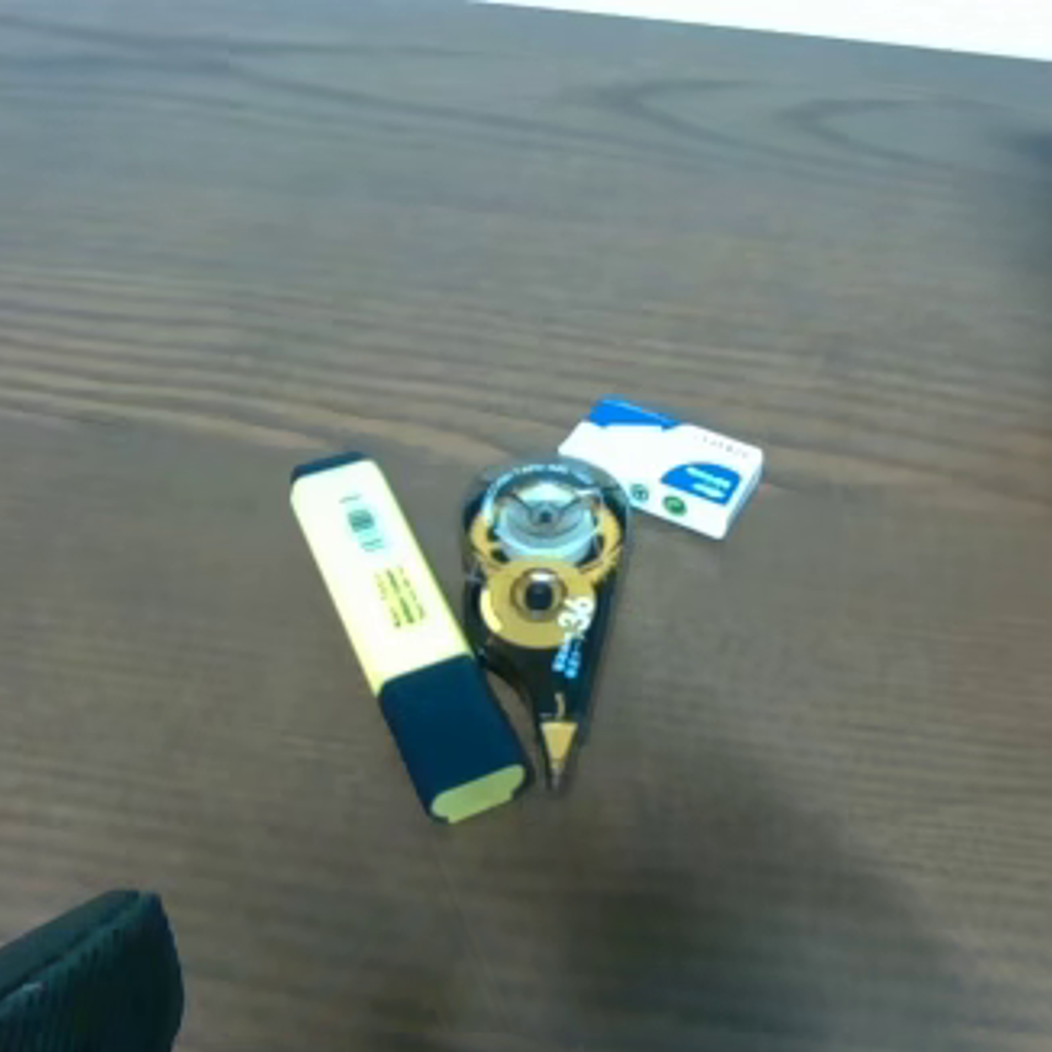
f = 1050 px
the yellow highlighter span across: 0.024 metres
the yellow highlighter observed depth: 0.235 metres
